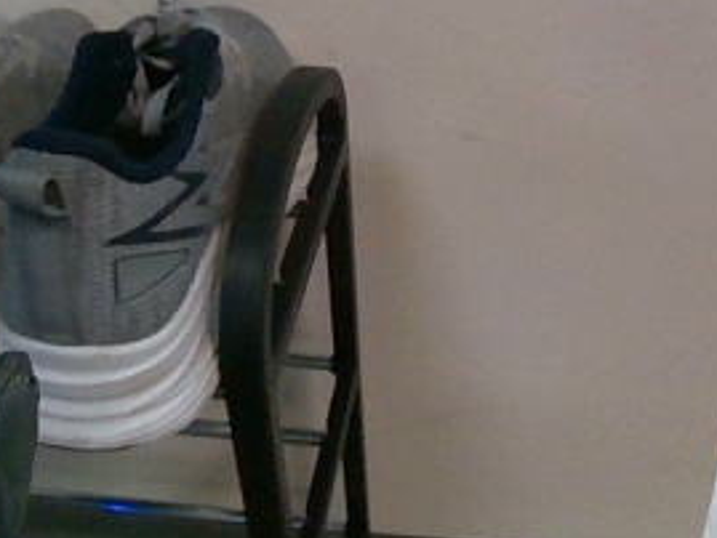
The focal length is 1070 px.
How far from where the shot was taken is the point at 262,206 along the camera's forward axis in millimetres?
375

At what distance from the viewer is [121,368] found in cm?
39.9

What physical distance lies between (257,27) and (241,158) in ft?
0.41

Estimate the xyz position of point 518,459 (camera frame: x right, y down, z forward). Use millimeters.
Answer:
(106, 125, 717)

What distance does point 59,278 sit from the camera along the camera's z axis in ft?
1.25

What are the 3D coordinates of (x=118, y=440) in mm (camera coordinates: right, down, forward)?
(-90, 64, 411)

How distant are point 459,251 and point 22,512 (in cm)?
52.4

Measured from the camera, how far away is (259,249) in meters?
0.36

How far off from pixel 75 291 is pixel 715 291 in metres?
0.39

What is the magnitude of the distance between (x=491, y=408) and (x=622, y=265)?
5.40 inches

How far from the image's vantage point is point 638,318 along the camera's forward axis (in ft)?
2.09

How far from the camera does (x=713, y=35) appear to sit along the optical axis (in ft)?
1.71

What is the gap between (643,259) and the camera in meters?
0.61

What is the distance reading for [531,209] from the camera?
0.59 m

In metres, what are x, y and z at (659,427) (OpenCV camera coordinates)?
(0.193, 0.101, 0.689)

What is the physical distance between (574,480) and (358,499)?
14.5cm

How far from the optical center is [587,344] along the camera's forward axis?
0.65m

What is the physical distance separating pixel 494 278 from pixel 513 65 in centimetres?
13.8
